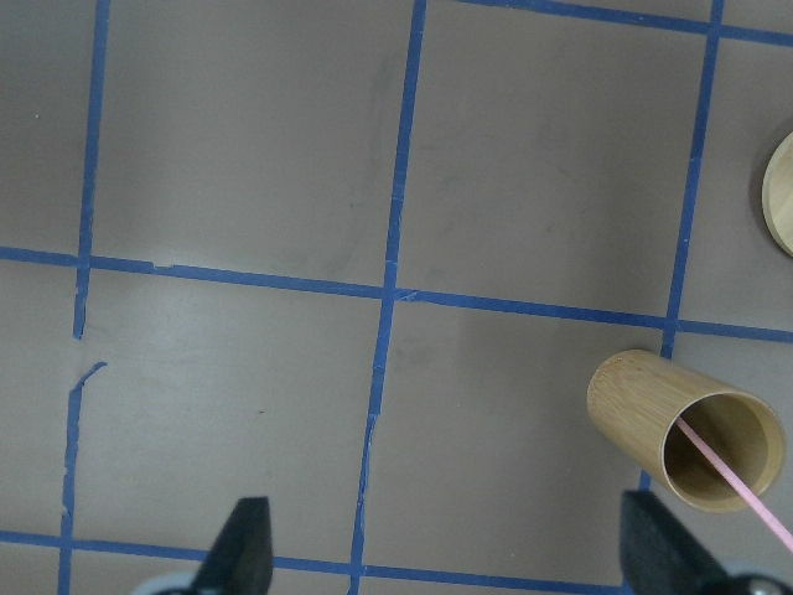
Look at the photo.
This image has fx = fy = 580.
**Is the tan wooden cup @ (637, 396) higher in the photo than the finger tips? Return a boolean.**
true

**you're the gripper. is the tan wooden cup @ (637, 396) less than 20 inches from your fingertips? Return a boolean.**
true

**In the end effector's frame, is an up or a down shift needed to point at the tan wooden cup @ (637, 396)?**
down

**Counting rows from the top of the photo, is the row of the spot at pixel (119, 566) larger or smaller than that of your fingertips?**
larger

